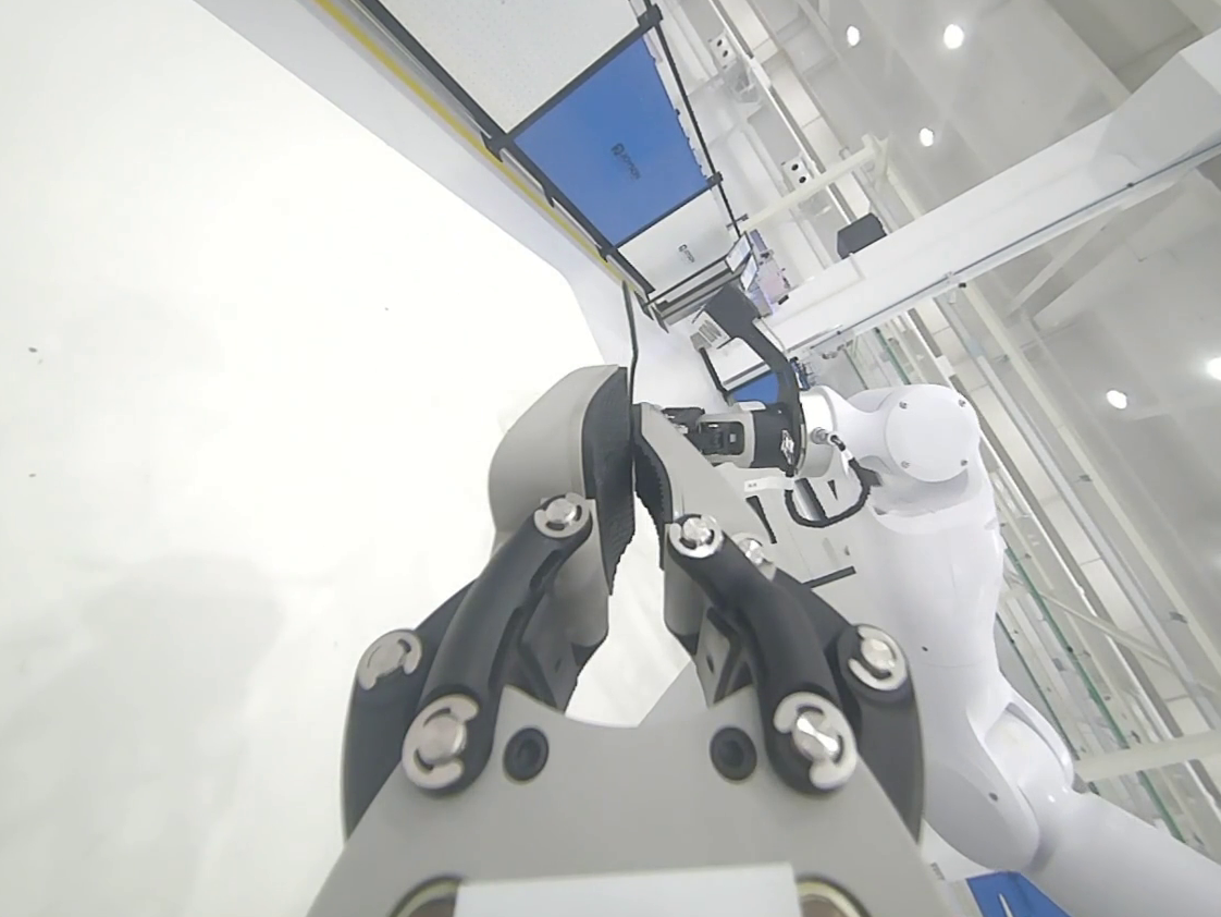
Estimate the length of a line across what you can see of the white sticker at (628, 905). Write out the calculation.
Actual size ≈ 3.4 cm
Opposite edges: (456, 905), (798, 905)
Size in pixels = 798 - 456 = 342 px
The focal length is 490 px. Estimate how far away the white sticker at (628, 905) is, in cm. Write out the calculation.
Distance = focal length × actual size / size in pixels = 490 × 3.4 / 342 = 4.9 cm
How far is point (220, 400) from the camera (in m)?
0.234
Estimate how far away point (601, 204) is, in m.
3.043
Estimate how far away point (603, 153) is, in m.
2.715
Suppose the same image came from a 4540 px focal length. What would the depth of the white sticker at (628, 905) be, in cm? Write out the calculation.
Distance = focal length × actual size / size in pixels = 4540 × 3.4 / 342 = 45.1 cm
